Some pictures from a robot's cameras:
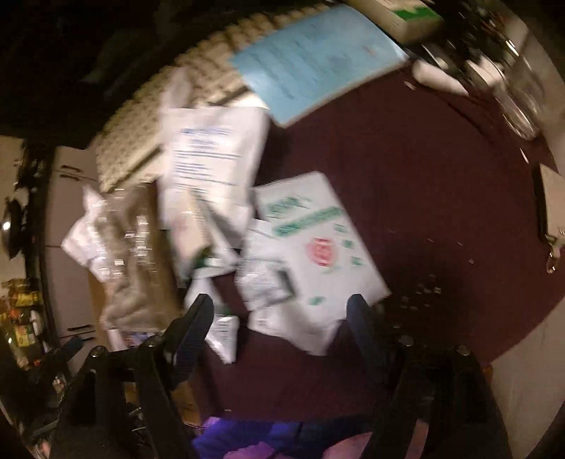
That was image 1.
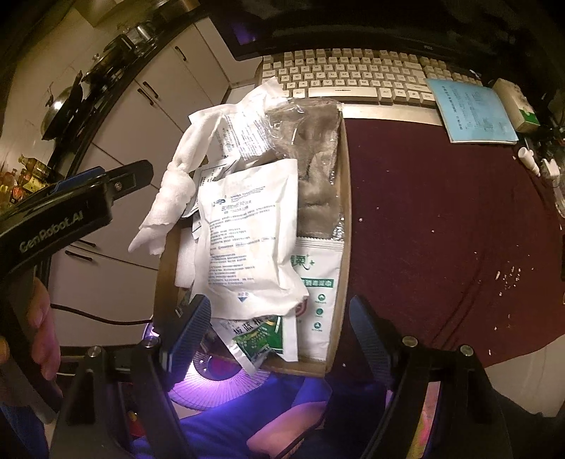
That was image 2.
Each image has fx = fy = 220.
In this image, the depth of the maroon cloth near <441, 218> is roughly twenty-two centimetres.
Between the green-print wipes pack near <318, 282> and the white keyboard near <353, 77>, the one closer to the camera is the green-print wipes pack.
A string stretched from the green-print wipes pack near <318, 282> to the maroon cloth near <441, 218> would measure eighteen centimetres.
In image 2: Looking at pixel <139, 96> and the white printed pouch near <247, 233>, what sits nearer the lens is the white printed pouch near <247, 233>.
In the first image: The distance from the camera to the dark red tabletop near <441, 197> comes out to fifteen centimetres.
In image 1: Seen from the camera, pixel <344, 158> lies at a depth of eighteen centimetres.
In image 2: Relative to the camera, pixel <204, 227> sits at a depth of twenty-three centimetres.
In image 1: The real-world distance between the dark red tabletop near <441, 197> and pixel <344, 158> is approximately ten centimetres.
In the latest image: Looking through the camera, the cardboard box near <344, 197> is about twenty-three centimetres away.
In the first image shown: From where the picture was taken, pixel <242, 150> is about eighteen centimetres away.
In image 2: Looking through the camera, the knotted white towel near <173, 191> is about twenty-three centimetres away.
